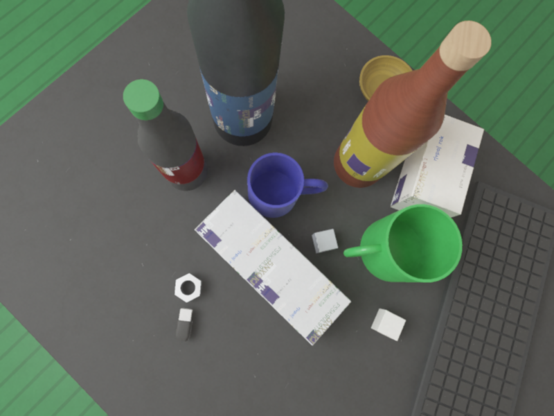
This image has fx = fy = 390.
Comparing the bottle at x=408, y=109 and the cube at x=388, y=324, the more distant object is the cube.
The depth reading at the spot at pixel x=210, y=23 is 32.3 cm.
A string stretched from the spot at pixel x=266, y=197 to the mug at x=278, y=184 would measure 2.6 cm.
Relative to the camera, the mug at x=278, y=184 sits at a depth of 55.7 cm.
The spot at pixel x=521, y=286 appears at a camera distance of 53.9 cm.
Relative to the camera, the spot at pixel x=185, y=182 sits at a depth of 50.8 cm.
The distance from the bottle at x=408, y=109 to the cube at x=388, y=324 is 28.8 cm.
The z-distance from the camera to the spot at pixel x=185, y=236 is 54.0 cm.
